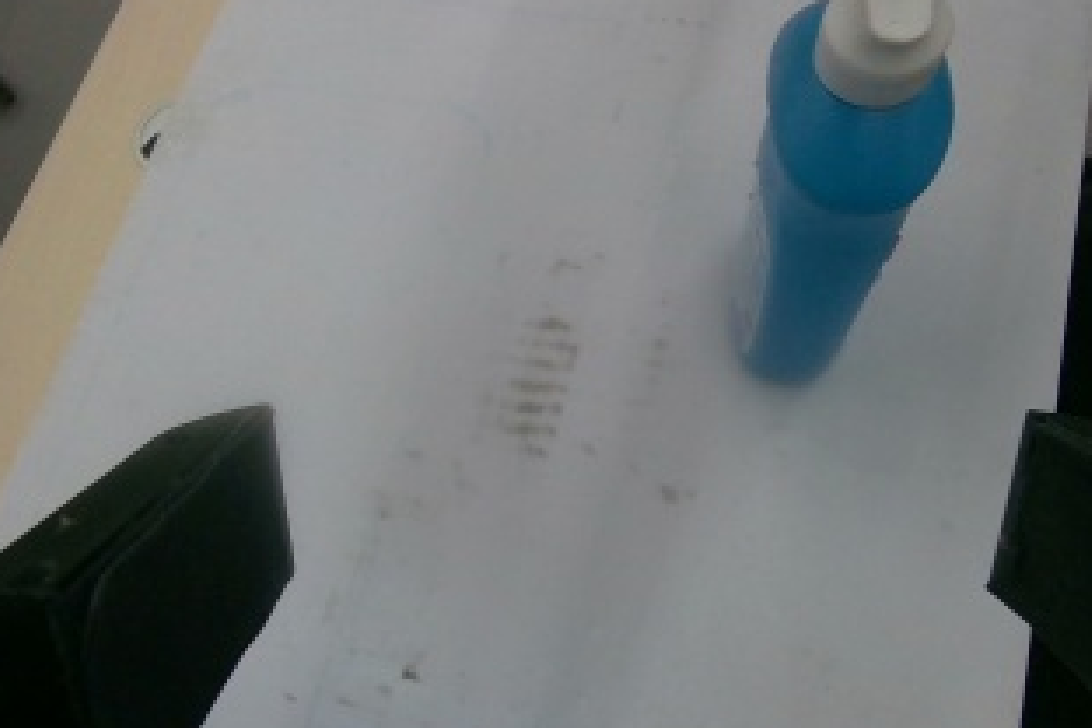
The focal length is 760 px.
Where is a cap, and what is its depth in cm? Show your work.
Location: (887, 26)
Opposite edges: (817, 49), (946, 49)
Span in the image = 946 - 817 = 129 px
Actual span ≈ 3.2 cm
Distance = focal length × actual span / span in the image = 760 × 3.2 / 129 = 18.9 cm
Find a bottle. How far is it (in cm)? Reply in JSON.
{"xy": [859, 124], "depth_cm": 21.0}
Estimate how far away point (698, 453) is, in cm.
36.0
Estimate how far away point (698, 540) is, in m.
0.35
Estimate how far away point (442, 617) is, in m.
0.35
